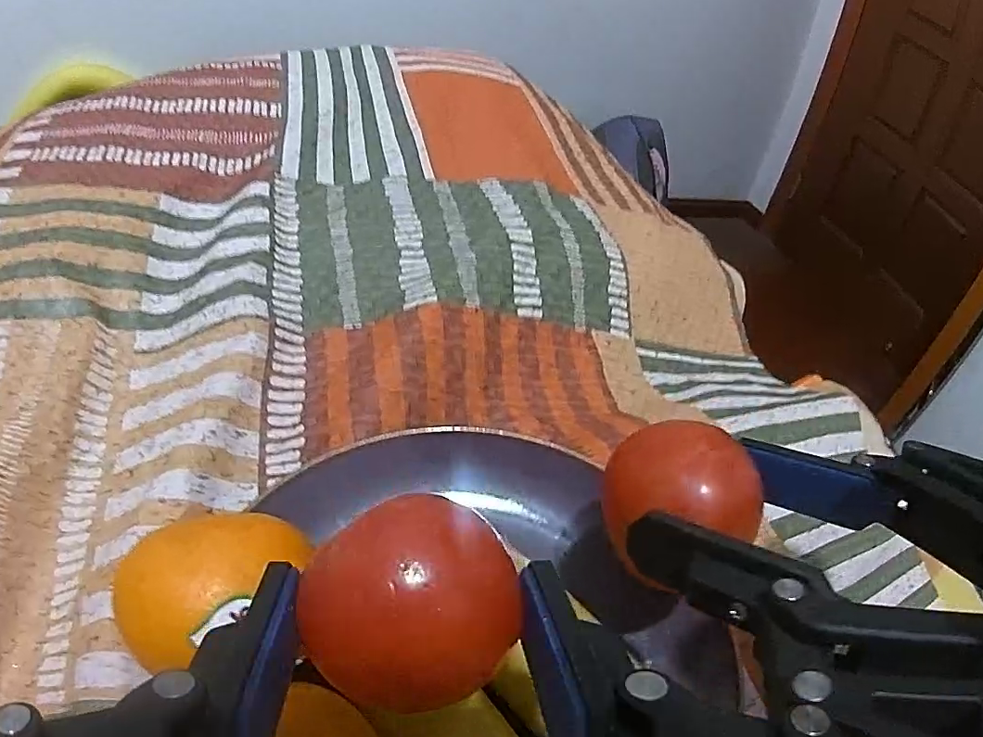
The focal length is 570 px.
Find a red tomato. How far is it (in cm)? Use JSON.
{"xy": [409, 601], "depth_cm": 9.8}
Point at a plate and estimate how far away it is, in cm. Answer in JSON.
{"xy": [548, 479], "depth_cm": 20.9}
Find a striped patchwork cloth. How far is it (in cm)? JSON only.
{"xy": [167, 291], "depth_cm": 28.4}
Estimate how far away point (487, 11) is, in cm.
98.2
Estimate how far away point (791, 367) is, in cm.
134.2
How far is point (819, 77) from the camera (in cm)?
125.6
